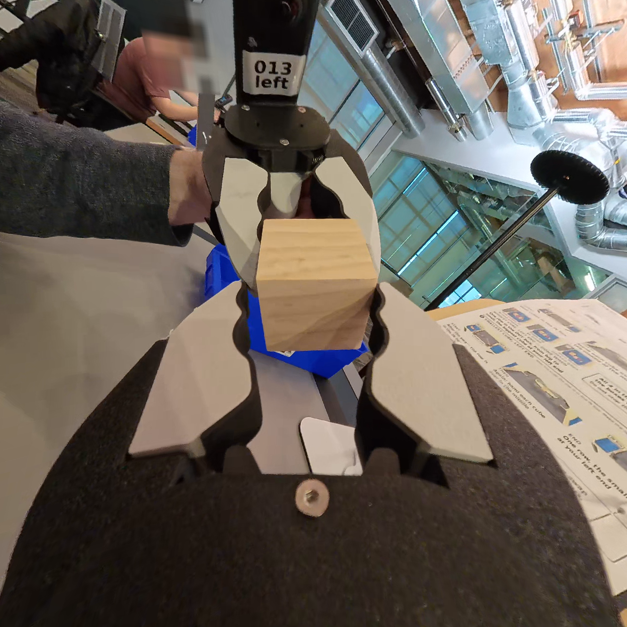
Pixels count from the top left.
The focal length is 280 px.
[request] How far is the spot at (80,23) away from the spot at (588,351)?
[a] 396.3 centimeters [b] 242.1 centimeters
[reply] b
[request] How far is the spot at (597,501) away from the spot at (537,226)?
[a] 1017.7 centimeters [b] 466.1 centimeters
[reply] b
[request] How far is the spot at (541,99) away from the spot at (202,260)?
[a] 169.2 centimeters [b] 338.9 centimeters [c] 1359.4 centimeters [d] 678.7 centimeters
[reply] b
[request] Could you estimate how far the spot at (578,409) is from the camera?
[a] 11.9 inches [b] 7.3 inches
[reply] a
